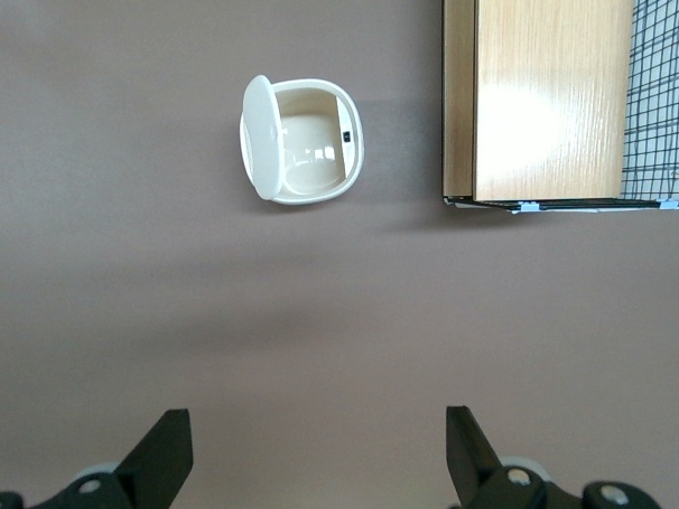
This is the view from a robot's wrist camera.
How far away from the viewer does the trash can near (x=304, y=140) sit?
Roughly 0.592 m.
Next: depth of pixel (x=299, y=493) minus depth of the box near (x=552, y=93).
Roughly 0.245 m.
At what distance from the camera does pixel (x=392, y=439) appear?
Roughly 0.660 m.
Give an estimate of the distance between the box near (x=552, y=93) and the trash can near (x=304, y=140).
Roughly 0.310 m.
What's the spatial distance between pixel (x=128, y=405) and pixel (x=56, y=416)?
Roughly 0.112 m.
Next, the distance between pixel (x=259, y=269) and pixel (x=126, y=115).
Roughly 0.278 m.
